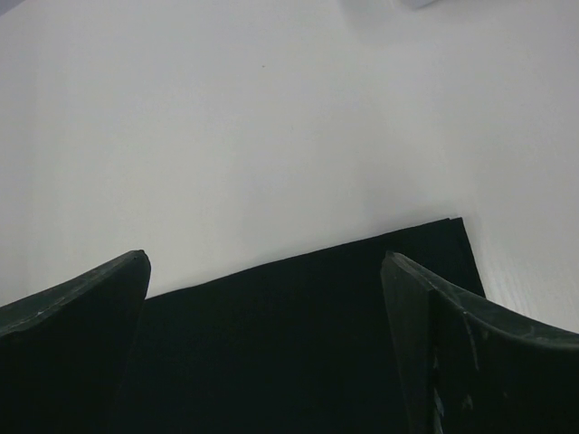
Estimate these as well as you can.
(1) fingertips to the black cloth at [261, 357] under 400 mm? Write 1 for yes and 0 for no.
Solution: 1
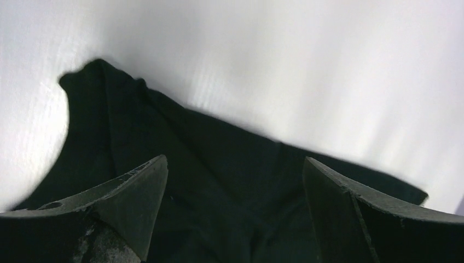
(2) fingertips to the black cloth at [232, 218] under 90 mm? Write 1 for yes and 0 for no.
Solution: 0
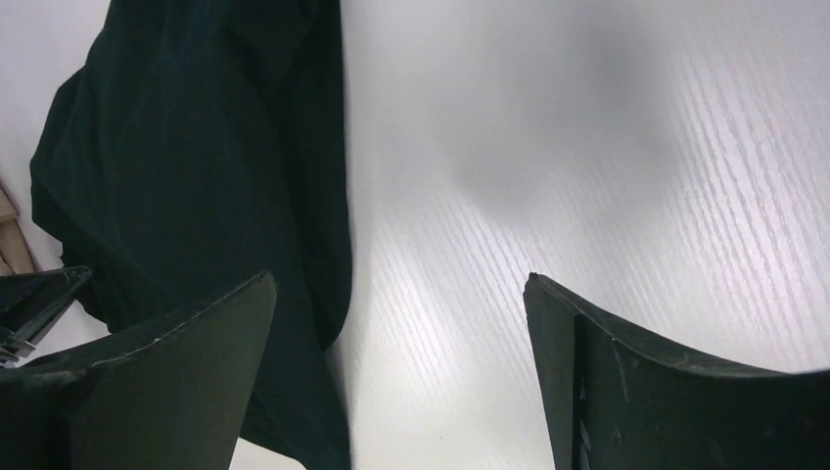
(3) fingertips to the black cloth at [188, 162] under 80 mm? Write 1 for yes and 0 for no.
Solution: 0
